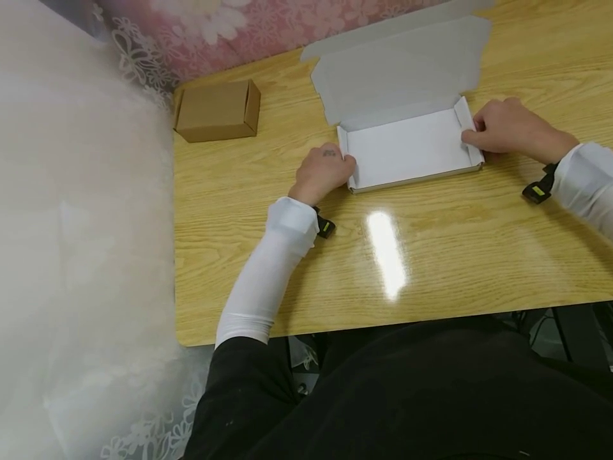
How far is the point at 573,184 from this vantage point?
326 millimetres

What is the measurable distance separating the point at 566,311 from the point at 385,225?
34.0 centimetres

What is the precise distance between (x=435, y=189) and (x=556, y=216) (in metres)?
0.171

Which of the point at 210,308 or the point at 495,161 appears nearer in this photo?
the point at 495,161

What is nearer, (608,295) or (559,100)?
(608,295)

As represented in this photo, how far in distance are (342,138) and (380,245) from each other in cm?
20.9

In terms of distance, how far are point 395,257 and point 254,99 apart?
41.7cm

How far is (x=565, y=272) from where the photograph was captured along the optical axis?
392 millimetres

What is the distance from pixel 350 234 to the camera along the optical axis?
0.497 metres

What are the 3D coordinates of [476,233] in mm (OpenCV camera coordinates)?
(252, 6, 439)

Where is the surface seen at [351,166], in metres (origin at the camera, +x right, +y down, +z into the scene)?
(0.071, -0.111, 0.477)

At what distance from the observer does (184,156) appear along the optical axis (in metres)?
0.640

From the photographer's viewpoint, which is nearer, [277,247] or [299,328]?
[277,247]

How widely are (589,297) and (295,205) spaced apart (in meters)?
0.409

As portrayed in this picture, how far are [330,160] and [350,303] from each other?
243 millimetres

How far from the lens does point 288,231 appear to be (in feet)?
1.333

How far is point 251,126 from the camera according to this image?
23.24 inches

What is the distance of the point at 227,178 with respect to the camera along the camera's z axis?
59.8 cm

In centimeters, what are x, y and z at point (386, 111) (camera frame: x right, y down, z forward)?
(13.4, -21.8, 50.5)

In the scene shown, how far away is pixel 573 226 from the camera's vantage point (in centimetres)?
40.3

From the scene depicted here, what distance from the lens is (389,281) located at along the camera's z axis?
0.458 meters
